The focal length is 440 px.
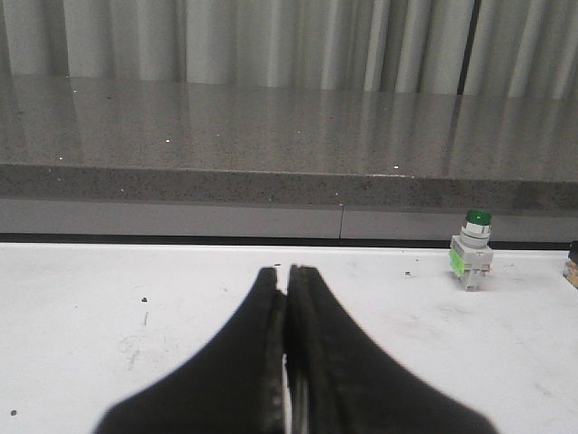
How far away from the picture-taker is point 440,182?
0.514 m

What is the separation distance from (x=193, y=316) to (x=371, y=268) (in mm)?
205

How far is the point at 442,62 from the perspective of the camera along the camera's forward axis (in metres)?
1.082

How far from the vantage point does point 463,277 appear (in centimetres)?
47.3

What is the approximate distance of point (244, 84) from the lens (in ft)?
3.637

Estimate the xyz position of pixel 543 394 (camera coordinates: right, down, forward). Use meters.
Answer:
(0.196, 0.136, 0.350)

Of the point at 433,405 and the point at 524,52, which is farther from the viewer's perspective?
the point at 524,52

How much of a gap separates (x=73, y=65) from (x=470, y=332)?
3.242 feet

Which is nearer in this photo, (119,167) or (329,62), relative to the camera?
(119,167)

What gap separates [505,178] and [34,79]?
970 millimetres

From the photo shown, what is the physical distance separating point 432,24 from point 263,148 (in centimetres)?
71.7

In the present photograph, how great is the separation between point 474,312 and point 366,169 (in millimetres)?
193

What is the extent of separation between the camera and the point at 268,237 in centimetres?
54.9

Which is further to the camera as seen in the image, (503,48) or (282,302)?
(503,48)

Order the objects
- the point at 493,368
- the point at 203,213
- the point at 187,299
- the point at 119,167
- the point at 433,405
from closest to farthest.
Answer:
1. the point at 433,405
2. the point at 493,368
3. the point at 187,299
4. the point at 119,167
5. the point at 203,213

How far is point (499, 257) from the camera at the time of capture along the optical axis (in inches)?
21.45

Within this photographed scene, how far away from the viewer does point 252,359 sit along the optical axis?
7.3 centimetres

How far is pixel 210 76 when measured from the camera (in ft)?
3.453

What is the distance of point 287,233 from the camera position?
547mm

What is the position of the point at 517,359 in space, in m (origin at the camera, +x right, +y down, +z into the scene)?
(0.192, 0.120, 0.383)

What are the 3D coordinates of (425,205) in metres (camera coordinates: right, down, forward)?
(0.162, -0.014, 0.527)

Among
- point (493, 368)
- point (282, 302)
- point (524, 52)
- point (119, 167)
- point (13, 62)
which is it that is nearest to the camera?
point (282, 302)

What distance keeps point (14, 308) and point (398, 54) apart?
0.970 meters
